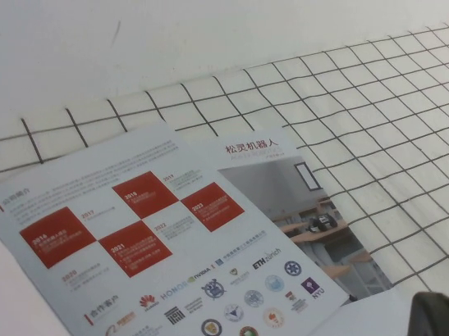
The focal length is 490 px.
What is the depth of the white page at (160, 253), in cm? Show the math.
True size ≈ 21.2 cm
Opposite edges: (69, 330), (236, 190)
Apparent size = √((236 - 69)² + (330 - 190)²) = 218 px
Depth = focal length × true size / apparent size = 490 × 21.2 / 218 = 47.7 cm
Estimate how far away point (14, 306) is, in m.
0.394
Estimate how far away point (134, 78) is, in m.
0.590
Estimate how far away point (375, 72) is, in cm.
74.5
